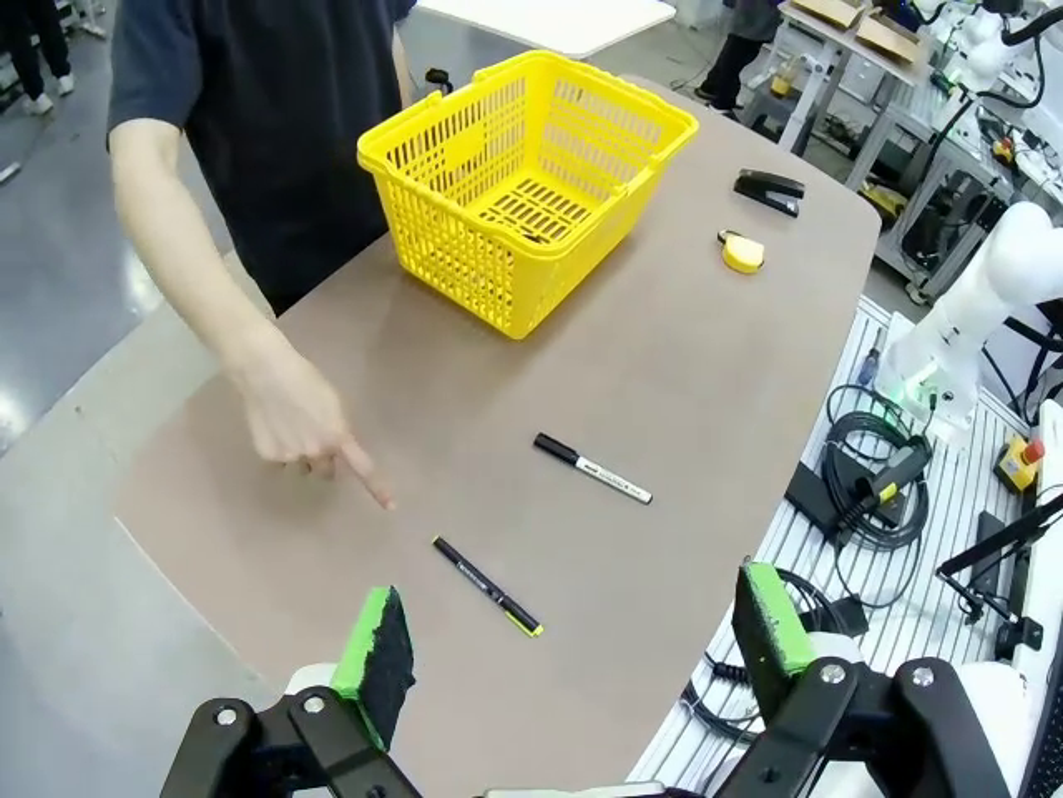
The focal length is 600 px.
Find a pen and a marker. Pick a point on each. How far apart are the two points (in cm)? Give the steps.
Pen: pixel (474, 574), depth ≈ 54.8 cm
Marker: pixel (543, 441), depth ≈ 62.7 cm
Gap across the image ≈ 13.9 cm
Depth gap = 62.7 − 54.8 = 7.9 cm
Straight-line distance = √(gap across the image² + depth gap²) = √(13.9² + 7.9²) = 16.0 cm
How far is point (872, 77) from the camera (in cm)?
287.7
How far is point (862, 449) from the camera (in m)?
0.89
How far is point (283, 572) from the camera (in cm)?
52.2
